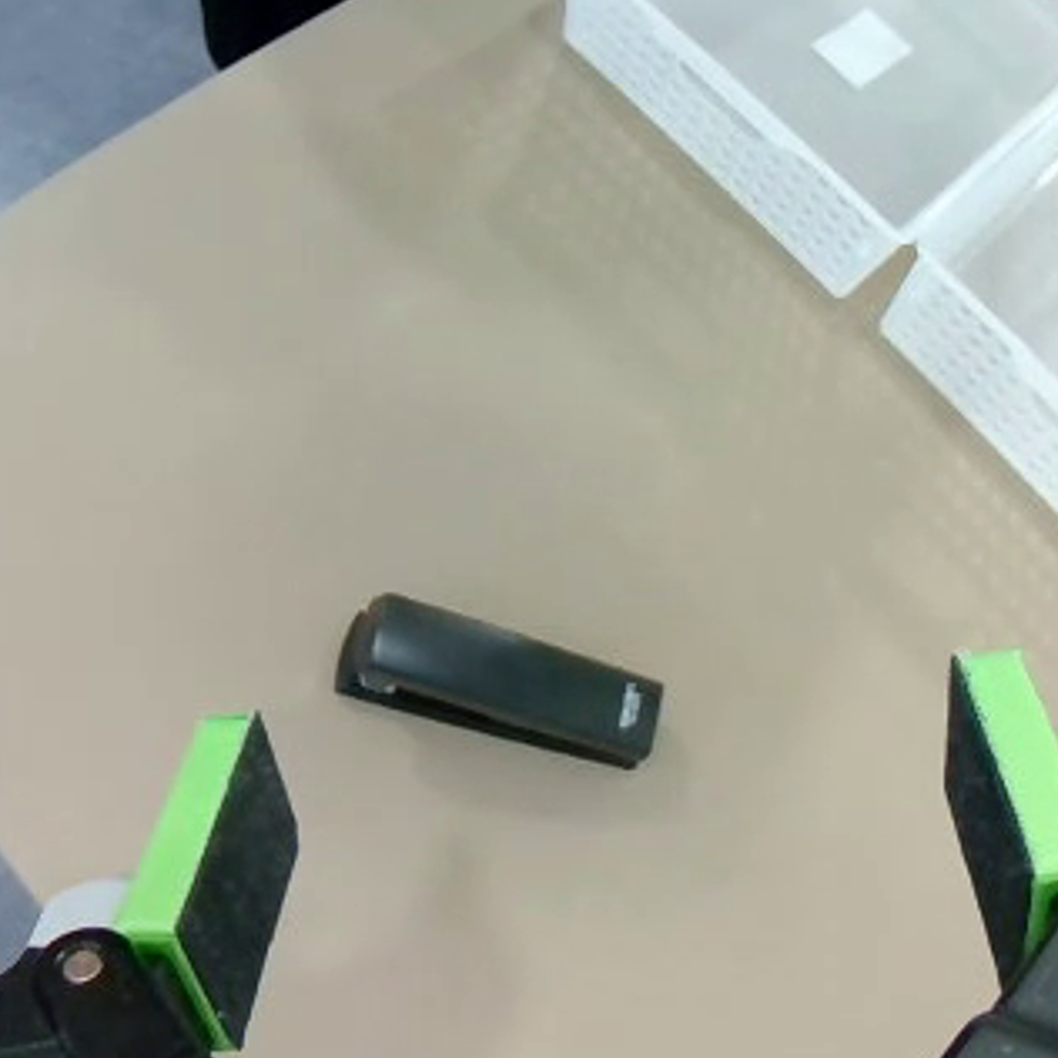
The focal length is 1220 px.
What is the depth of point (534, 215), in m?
0.552
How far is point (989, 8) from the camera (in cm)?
65.6
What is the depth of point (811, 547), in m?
0.503
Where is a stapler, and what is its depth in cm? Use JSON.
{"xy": [503, 681], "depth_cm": 41.4}
